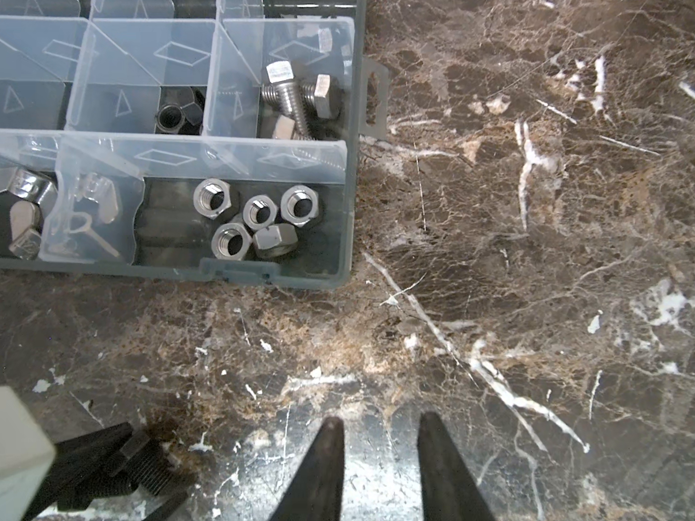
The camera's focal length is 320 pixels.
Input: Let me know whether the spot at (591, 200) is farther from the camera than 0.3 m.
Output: No.
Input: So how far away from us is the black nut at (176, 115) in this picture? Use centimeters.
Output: About 23.1 cm.
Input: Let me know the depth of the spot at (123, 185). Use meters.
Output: About 0.215 m.
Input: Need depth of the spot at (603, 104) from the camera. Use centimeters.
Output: About 19.4 cm.
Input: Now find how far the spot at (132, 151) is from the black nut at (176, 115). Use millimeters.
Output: About 54 mm.
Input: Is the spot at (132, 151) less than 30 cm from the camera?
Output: Yes.
